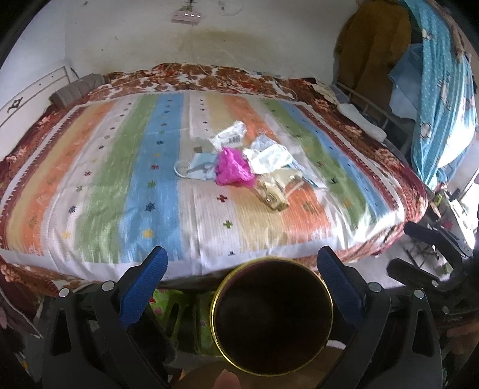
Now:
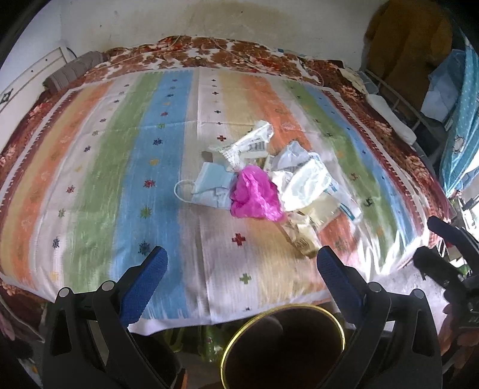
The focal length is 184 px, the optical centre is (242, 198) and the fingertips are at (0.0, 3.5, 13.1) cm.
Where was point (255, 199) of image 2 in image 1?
[231, 162]
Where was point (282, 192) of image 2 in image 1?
[250, 160]
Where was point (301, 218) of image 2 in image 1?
[267, 178]
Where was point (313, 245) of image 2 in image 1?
[279, 198]
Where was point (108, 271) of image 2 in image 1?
[119, 224]
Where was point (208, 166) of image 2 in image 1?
[199, 155]
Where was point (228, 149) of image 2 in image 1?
[212, 138]
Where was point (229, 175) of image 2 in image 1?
[214, 156]
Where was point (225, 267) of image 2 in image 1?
[212, 216]
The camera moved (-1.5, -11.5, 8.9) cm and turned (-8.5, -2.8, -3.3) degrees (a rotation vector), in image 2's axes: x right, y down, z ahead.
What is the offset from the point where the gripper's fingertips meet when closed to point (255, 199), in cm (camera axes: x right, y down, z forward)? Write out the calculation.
Match in image 1: (231, 162)
Lens distortion: small
With the camera's turn undone = (231, 162) rotated by (8.5, 2.8, 3.3) degrees = (243, 132)
Disparity in y = 132 − 199 = -67 px
Pixels from centre = 132 − 198 = -66 px
Depth = (focal length × move down − pixels from centre × move ahead) / disparity = (184 × (-11.5) − (-66) × 8.9) / (-67) = (-2116 − (-587.4)) / (-67) = -1528.6 / (-67) = 22.8 cm
Right of the camera = (x − centre x) × depth / focal length = (255 − 242) × 22.8 / 184 = 1.6 cm
Down from the camera = (y − centre y) × depth / focal length = (199 − 198) × 22.8 / 184 = 0.1 cm
Offset = (right, down, depth) − fingertips = (1.6, 0.1, 22.8) − (0.0, 3.5, 13.1) = (1.6, -3.4, 9.7) cm
Between the fingers? no
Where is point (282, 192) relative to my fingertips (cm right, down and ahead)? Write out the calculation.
Match in image 1: (250, 160)
Lens distortion: small
With the camera's turn undone = (250, 160) rotated by (8.5, 2.8, 3.3) degrees = (263, 131)
Disparity in y = 131 − 192 = -61 px
Pixels from centre = 131 − 198 = -67 px
Depth = (focal length × move down − pixels from centre × move ahead) / disparity = (184 × (-11.5) − (-67) × 8.9) / (-61) = (-2116 − (-596.3)) / (-61) = -1519.7 / (-61) = 24.9 cm
Right of the camera = (x − centre x) × depth / focal length = (282 − 242) × 24.9 / 184 = 5.4 cm
Down from the camera = (y − centre y) × depth / focal length = (192 − 198) × 24.9 / 184 = -0.8 cm
Offset = (right, down, depth) − fingertips = (5.4, -0.8, 24.9) − (0.0, 3.5, 13.1) = (5.4, -4.3, 11.8) cm
Between the fingers? no
